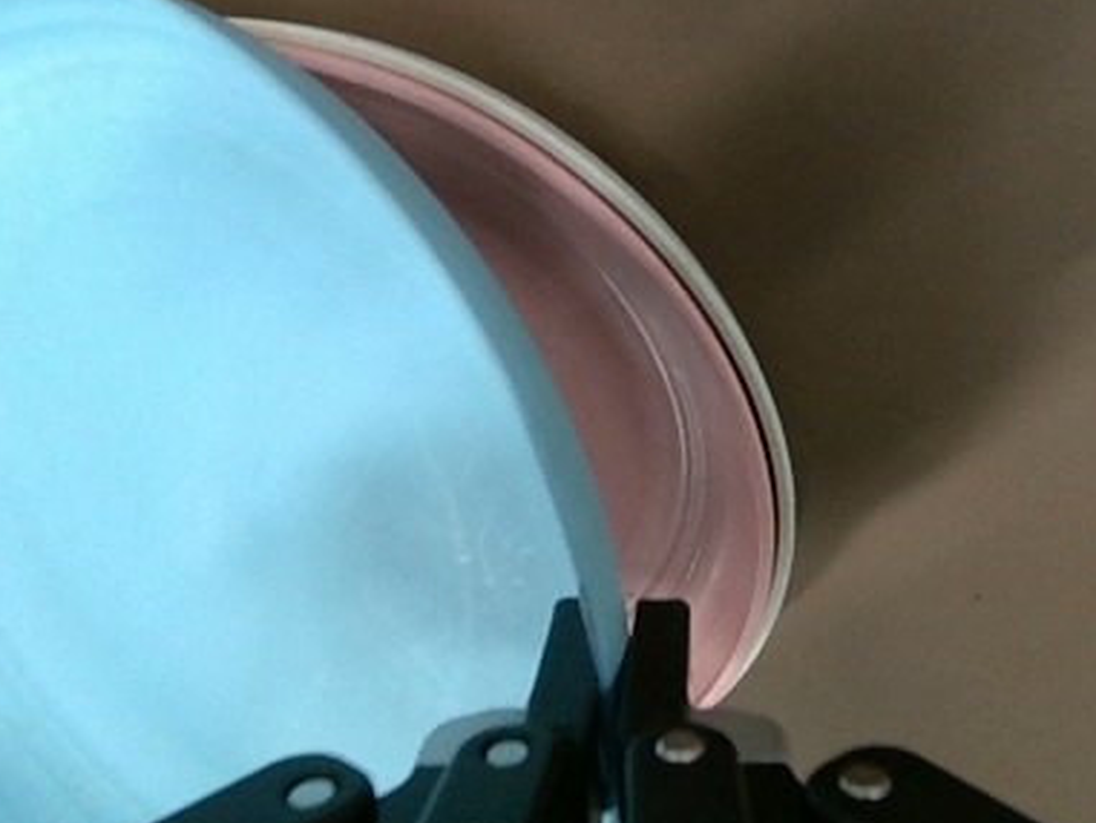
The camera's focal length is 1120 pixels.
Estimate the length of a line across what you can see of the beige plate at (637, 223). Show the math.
True size ≈ 12.9 cm
Edge pixels: (408, 52), (779, 607)
Apparent size = √((779 − 408)² + (607 − 52)²) = 668 px
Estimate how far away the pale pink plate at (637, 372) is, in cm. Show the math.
True size ≈ 12.9 cm
Edge pixels: (410, 53), (779, 606)
Apparent size = √((779 − 410)² + (606 − 53)²) = 665 px
Distance from the camera = focal length × true size / apparent size = 1120 × 12.9 / 665 = 21.7 cm
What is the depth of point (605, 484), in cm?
22.2
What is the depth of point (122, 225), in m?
0.184
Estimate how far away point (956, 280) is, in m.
0.210
